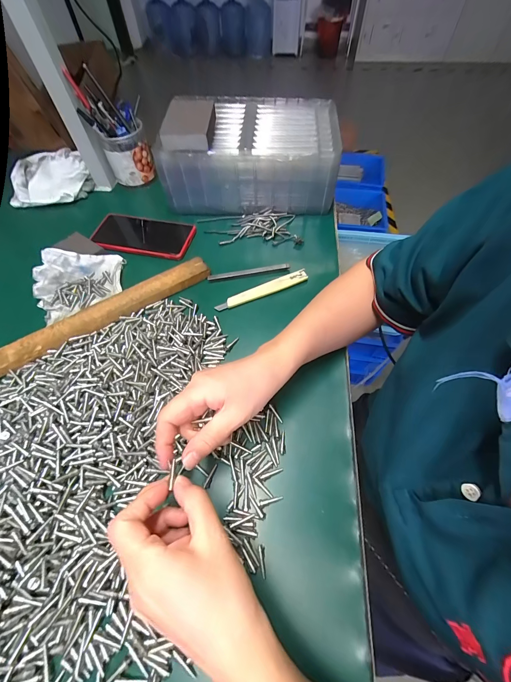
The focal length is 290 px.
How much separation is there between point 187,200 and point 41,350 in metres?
0.311

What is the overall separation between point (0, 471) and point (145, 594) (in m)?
0.210

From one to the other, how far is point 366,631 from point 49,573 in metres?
0.270

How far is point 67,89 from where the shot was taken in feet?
1.362

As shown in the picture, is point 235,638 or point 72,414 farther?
point 72,414

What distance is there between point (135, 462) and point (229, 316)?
0.212 metres

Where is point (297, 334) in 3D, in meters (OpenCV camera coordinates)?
(0.043, -0.006, 0.294)

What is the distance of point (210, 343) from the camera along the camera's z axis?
1.207 feet

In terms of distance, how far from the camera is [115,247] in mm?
458

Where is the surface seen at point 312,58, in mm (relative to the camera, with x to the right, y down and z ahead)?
(413, -2026, 2061)

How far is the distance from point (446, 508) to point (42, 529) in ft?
1.076

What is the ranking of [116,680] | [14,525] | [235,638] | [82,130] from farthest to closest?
[82,130] > [14,525] > [116,680] > [235,638]

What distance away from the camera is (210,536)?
7.77 inches

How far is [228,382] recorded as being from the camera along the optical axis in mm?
248

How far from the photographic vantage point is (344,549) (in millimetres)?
258

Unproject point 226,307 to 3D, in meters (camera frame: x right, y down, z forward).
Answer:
(-0.040, -0.046, 0.399)

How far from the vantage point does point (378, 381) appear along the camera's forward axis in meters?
1.087

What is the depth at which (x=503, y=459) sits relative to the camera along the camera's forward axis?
0.154 m

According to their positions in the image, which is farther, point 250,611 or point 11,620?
point 11,620

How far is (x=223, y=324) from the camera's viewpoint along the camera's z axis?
402 mm

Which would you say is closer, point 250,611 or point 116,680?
point 250,611

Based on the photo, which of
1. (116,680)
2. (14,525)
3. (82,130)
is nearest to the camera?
(116,680)
